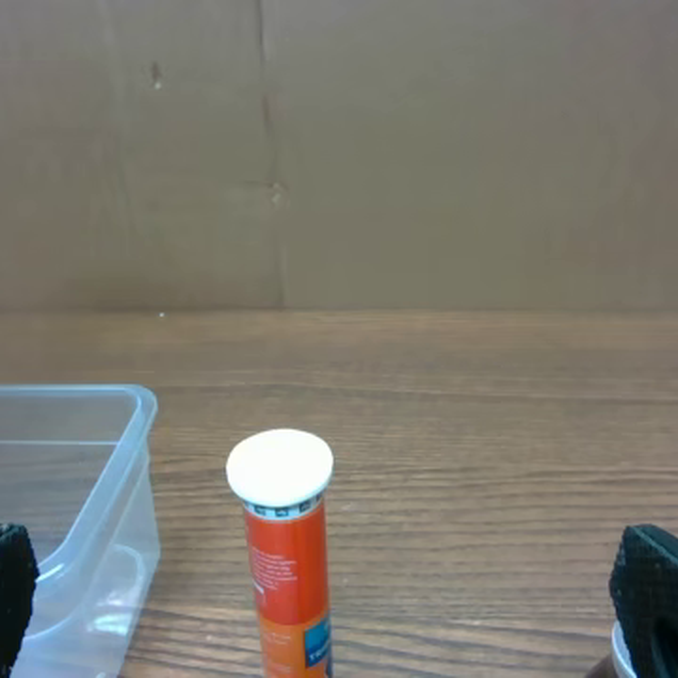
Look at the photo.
How wide must the gripper open to fit around the white cap?
3.4 cm

